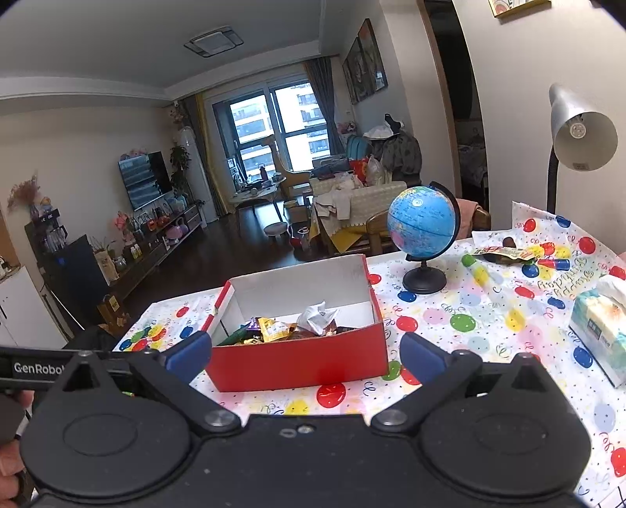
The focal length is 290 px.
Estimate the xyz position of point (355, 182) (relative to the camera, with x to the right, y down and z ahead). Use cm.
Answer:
(37.9, -67.2, 226.5)

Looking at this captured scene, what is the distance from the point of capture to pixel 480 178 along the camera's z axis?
9.412 ft

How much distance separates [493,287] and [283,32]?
4141 mm

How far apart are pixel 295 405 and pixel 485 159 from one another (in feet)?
12.151

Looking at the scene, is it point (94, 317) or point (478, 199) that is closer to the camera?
point (94, 317)

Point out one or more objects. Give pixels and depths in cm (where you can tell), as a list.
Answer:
- snacks [290,328]: 49.0 cm
- tissue pack [601,328]

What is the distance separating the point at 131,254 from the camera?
9.351 feet

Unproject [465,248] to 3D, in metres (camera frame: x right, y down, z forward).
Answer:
(0.397, -0.045, 0.660)

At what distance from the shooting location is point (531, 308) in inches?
15.65

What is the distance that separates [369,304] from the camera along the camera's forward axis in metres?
0.578

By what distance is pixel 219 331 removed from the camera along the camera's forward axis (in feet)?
1.611

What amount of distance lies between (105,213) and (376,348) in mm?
3402

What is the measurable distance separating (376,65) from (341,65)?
2.097 meters

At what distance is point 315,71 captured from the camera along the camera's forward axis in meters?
4.013

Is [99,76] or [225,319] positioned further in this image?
[99,76]

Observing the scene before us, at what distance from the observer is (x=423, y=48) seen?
1.588 metres

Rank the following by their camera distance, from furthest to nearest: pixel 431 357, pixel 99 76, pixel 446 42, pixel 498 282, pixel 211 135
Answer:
pixel 211 135 > pixel 446 42 > pixel 99 76 > pixel 498 282 > pixel 431 357

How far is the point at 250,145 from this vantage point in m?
4.798
